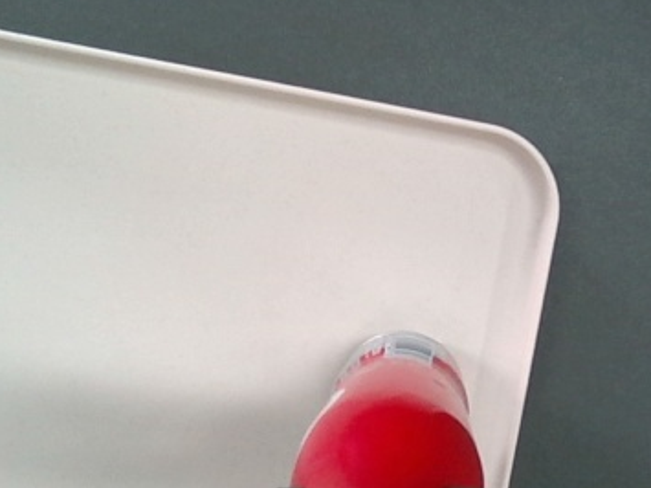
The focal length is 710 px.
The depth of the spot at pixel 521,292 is 298 mm.
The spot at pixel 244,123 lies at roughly 305 mm from the camera.
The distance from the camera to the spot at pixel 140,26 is 310 mm.
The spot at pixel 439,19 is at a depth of 305 mm.
